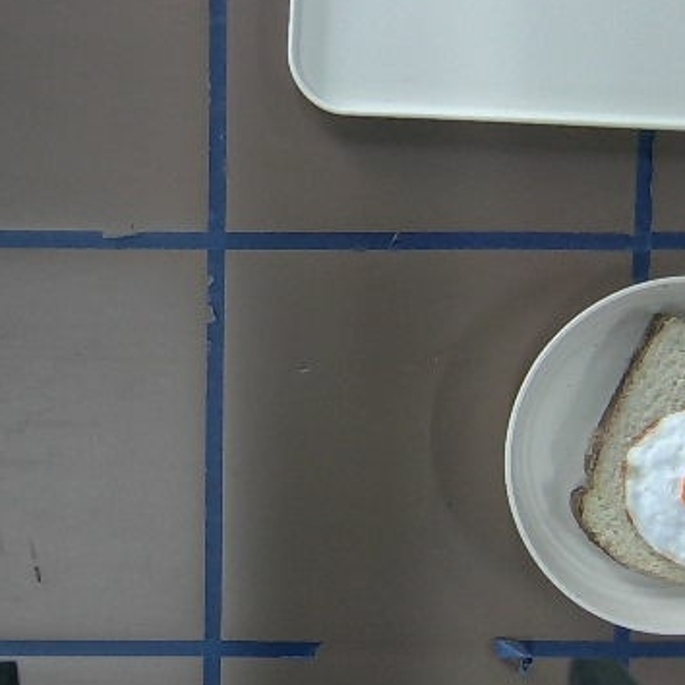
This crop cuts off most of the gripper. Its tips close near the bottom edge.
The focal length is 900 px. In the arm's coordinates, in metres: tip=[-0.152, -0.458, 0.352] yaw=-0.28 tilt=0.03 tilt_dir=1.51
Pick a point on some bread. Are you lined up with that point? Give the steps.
Bread: at (682, 368)
Spot straight below the gripper: (242, 411)
Error right in the image ≈ 0.243 m
Error up in the image ≈ 0.024 m
Image right, in the arm's axes = (cos(yaw), sin(yaw)) = (cos(-0.28), sin(-0.28)) = (0.961, -0.276)
Image up, in the arm's axes = (-sin(yaw), cos(yaw)) = (0.276, 0.961)
Move = error right * image right + error up * image up = 0.243 * (0.961, -0.276) + 0.024 * (0.276, 0.961) = (0.240, -0.044) m
New position = tip + move = (-0.152, -0.458) + (0.240, -0.044) = (0.088, -0.502) m
Distance to move = sqrt(0.240^2 + (-0.044)^2) = 0.244 m
Lined up (within 0.02 m)? 0.244 >= 0.02, so no
